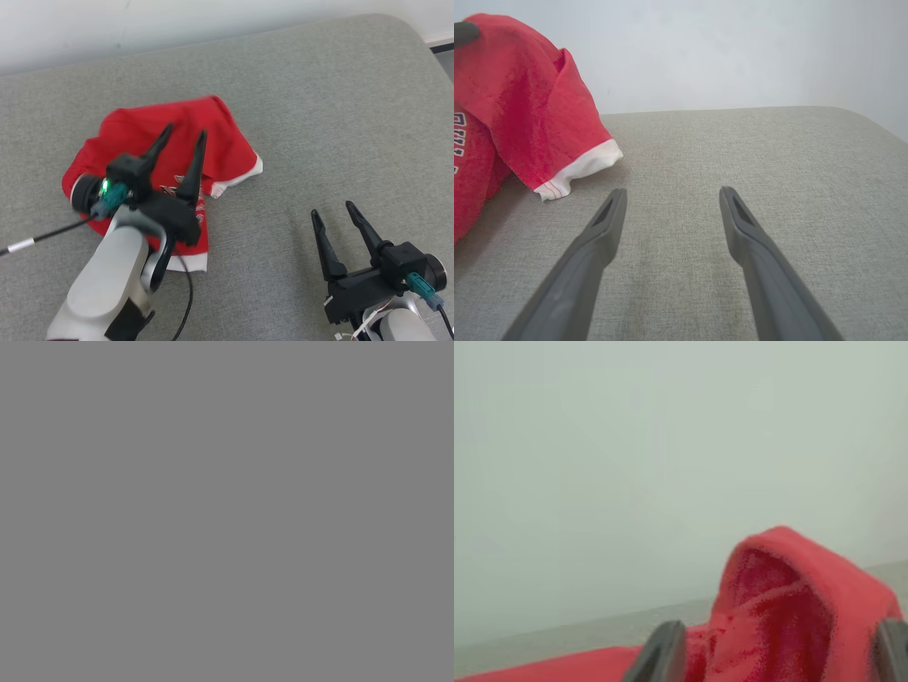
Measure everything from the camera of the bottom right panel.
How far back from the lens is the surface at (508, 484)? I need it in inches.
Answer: I'd estimate 17.7 inches.
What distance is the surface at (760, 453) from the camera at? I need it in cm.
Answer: Around 55.0 centimeters.
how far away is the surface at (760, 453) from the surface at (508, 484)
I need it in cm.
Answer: Estimated: 23.5 centimeters.
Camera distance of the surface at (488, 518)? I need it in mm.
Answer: About 450 millimeters from the camera.
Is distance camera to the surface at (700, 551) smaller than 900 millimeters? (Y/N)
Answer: Y
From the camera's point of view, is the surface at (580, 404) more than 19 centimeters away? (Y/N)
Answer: Y
